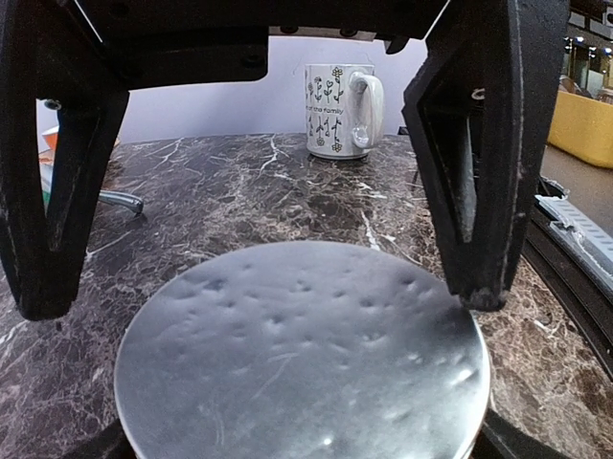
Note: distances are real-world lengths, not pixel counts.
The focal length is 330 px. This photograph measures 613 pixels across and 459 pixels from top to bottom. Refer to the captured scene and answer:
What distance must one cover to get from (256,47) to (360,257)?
6.7cm

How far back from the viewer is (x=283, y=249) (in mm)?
95

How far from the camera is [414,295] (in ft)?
0.250

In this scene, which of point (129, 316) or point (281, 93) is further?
point (281, 93)

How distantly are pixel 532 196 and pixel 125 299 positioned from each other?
0.200 meters

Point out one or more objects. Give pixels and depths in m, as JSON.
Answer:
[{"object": "grey lid", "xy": [302, 354], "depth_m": 0.063}, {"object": "white mug", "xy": [342, 110], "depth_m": 0.365}]

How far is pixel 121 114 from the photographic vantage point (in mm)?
90

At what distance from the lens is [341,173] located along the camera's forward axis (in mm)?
362

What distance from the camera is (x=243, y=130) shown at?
0.624m

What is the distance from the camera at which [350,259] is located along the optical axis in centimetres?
9.0

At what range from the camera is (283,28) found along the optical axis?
89mm

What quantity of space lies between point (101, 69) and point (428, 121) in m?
0.098

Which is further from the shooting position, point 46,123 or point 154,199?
point 46,123

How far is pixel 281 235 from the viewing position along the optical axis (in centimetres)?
24.2

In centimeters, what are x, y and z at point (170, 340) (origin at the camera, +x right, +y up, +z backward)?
(-2.8, -2.4, -6.6)

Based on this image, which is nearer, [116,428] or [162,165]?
[116,428]

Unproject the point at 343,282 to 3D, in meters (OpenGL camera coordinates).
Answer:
(0.011, -0.013, -0.082)

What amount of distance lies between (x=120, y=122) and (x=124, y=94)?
10 mm
